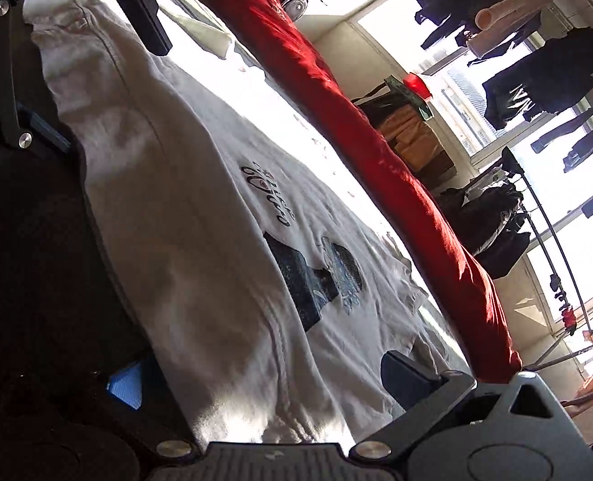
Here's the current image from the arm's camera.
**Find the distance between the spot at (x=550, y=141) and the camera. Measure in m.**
1.681 m

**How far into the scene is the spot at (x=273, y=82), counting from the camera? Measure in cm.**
75.7 cm

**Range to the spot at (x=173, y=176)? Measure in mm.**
184 mm

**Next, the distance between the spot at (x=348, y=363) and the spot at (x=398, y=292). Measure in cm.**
22.6 cm

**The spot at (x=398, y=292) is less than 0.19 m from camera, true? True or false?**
false

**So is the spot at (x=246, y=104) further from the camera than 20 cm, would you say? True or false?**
true

